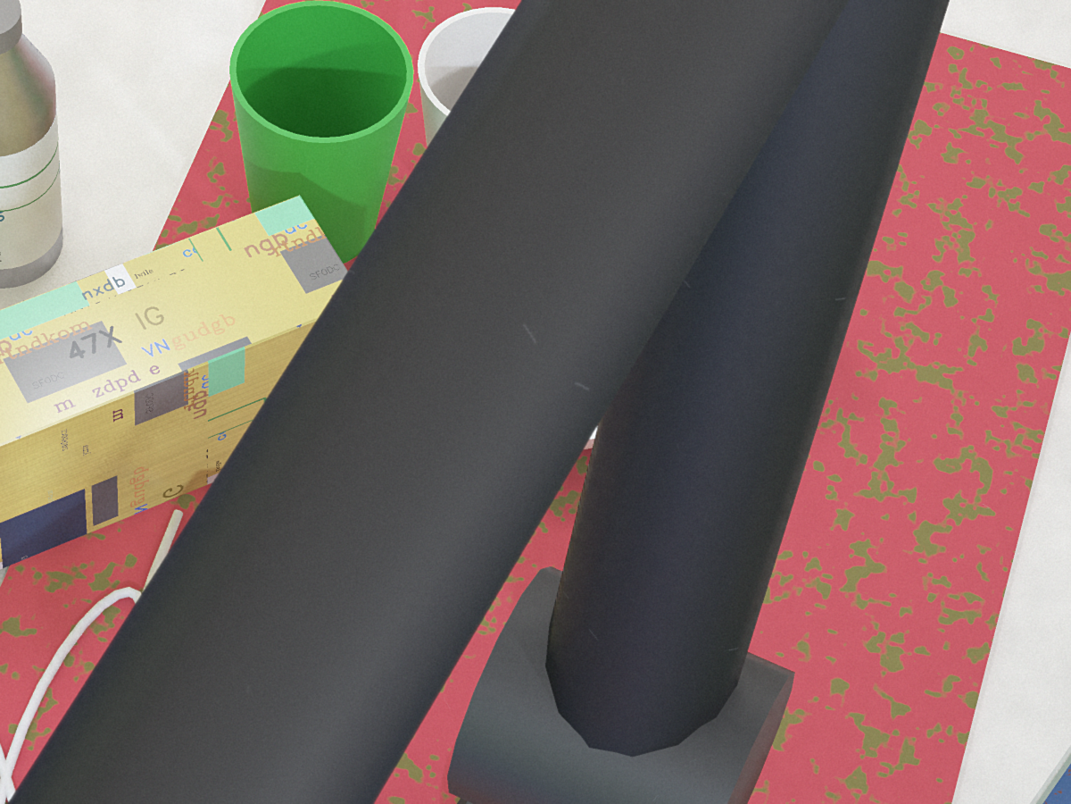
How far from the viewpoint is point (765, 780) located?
1478mm

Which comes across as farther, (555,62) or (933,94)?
(933,94)

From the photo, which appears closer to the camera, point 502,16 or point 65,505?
point 65,505

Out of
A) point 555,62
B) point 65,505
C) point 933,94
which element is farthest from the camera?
point 933,94

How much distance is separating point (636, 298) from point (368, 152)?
2.315 feet

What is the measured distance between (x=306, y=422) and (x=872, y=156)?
0.31 m

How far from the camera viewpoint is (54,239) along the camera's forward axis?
1590 mm

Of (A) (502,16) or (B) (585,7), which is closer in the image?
(B) (585,7)

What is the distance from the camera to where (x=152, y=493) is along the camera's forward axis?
1520 millimetres

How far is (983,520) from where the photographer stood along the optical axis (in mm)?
1562

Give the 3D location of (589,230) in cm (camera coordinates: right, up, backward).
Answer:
(1.3, 4.1, -83.1)

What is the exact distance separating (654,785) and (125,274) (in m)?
0.36

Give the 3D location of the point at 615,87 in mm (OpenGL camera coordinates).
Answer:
(19, 76, -843)

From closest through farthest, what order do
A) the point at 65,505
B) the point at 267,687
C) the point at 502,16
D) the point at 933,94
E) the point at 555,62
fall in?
the point at 267,687
the point at 555,62
the point at 65,505
the point at 502,16
the point at 933,94

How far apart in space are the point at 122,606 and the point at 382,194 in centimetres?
23.1

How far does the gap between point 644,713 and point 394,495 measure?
47.0 centimetres

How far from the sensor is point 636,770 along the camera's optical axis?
1272mm

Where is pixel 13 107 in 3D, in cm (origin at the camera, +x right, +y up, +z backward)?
(-22.5, 12.7, -149.7)

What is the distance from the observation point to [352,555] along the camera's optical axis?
790mm

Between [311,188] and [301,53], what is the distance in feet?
0.23

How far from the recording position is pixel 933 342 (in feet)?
5.30

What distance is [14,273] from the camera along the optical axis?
1586mm

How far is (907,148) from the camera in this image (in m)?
1.68
